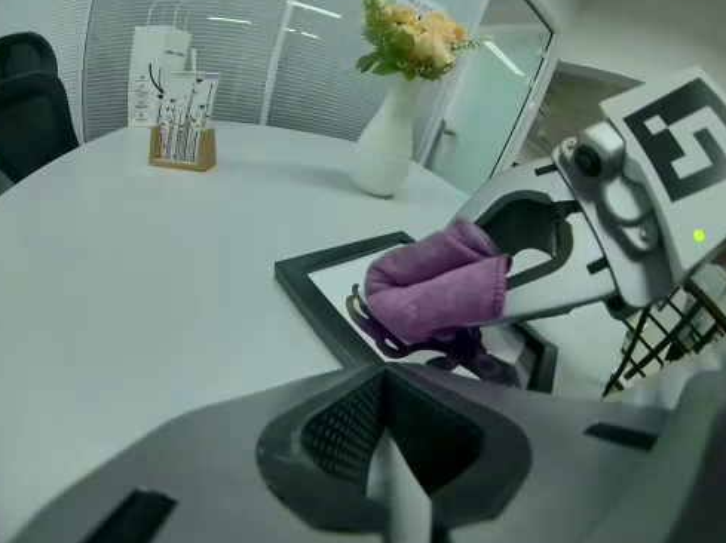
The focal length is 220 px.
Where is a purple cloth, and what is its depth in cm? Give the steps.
Pixel: (441, 284)
Edges: (375, 316), (506, 257)
Size in pixels = sqrt((506 - 375)**2 + (316 - 257)**2) = 144 px
Physical size ~ 8.3 cm
Depth = focal length * physical size / size in pixels = 220 * 8.3 / 144 = 12.7 cm
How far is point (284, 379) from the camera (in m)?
0.10
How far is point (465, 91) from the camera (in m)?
1.81
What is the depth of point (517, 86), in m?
1.63
